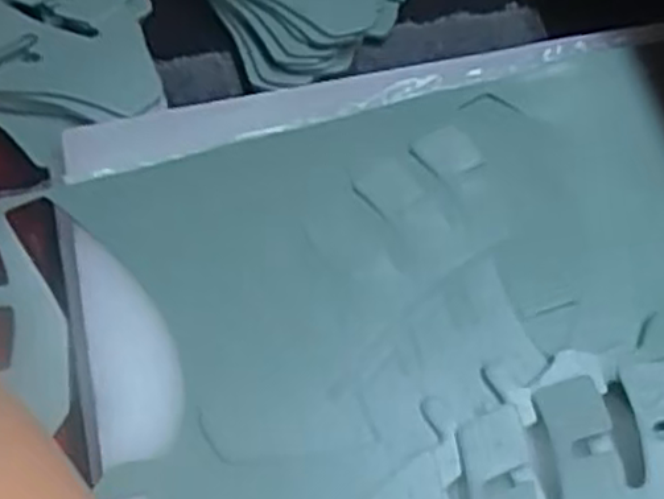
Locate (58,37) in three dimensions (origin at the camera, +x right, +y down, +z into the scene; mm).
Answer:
(-126, -97, 440)

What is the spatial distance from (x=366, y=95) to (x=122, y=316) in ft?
0.450

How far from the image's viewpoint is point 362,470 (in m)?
0.318

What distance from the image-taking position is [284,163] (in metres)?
0.384

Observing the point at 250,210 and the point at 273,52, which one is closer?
the point at 250,210

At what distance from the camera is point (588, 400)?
326 millimetres

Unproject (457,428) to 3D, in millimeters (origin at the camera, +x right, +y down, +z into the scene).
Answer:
(43, 62, 325)

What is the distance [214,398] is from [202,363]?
0.048 feet

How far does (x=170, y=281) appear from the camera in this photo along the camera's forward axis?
1.175 feet

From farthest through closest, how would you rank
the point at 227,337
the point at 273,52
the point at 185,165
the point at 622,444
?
the point at 273,52, the point at 185,165, the point at 227,337, the point at 622,444

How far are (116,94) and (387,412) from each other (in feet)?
0.635

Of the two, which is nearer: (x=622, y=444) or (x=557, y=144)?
(x=622, y=444)

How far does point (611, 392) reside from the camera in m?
0.331

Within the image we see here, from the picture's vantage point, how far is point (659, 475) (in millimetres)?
302

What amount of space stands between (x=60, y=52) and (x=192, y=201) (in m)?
0.114

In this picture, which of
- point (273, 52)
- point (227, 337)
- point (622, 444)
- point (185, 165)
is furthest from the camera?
point (273, 52)

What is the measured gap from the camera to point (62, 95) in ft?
1.391

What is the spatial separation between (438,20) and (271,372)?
221 millimetres

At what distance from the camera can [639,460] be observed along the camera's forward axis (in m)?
0.308

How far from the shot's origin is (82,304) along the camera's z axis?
360 millimetres

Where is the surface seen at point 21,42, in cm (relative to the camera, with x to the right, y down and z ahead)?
(-14.2, -9.5, 43.8)

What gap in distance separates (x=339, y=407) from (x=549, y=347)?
78 millimetres

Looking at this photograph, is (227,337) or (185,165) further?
(185,165)
